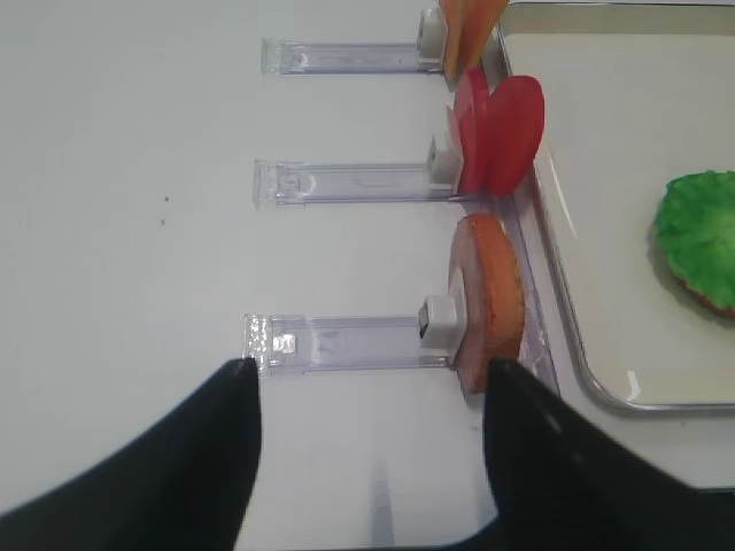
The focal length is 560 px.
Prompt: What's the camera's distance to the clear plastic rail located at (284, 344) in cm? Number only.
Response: 34

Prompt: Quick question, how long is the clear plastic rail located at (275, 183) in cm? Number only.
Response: 14

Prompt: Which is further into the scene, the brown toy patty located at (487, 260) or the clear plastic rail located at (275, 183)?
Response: clear plastic rail

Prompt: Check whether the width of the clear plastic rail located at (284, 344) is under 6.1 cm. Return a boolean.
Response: true

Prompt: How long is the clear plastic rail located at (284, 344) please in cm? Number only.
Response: 11

